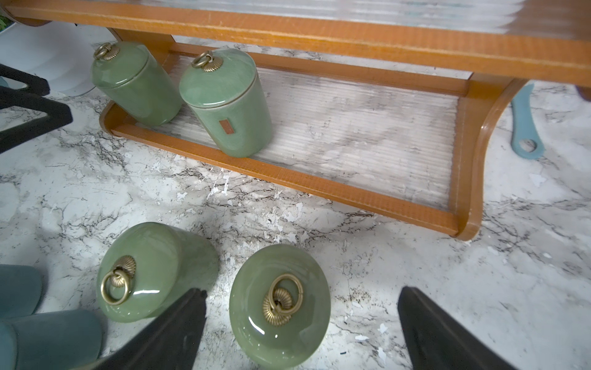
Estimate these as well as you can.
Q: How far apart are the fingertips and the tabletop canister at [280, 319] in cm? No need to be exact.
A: 5cm from the fingertips.
